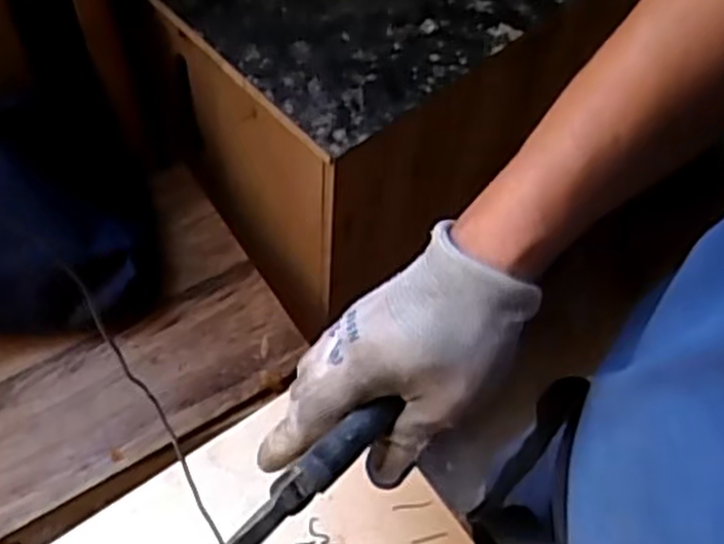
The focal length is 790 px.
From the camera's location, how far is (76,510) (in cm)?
93.0

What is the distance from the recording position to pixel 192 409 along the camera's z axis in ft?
3.178

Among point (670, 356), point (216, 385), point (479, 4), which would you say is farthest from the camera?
point (216, 385)

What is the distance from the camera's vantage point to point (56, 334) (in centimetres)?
99.1

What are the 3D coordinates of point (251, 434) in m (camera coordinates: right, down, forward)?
(-0.084, 0.121, 0.592)

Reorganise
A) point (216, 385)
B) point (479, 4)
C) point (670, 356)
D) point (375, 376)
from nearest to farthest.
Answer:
point (670, 356), point (375, 376), point (479, 4), point (216, 385)

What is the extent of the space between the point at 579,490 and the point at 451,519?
19.0cm

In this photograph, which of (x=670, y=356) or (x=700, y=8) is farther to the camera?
(x=700, y=8)

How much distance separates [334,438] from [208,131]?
0.716 m

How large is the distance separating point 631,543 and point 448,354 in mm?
114

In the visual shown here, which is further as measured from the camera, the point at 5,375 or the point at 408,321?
the point at 5,375

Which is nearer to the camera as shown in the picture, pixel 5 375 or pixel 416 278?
pixel 416 278

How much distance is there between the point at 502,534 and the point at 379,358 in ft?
0.445

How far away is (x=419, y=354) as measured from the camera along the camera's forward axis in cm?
39.9

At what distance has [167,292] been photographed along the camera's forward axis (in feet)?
3.435

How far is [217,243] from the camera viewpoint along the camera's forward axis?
1087 mm

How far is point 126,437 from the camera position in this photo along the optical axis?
94.2 cm

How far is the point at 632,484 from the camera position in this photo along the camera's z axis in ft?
1.177

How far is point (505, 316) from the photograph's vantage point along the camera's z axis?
0.403 metres

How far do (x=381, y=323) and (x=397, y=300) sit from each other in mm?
16

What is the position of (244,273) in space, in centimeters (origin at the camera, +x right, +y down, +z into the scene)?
(-16.1, 0.1, 107.3)

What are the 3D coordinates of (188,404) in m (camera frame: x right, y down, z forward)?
(-0.216, 0.163, 0.973)

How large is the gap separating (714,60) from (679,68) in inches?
0.65
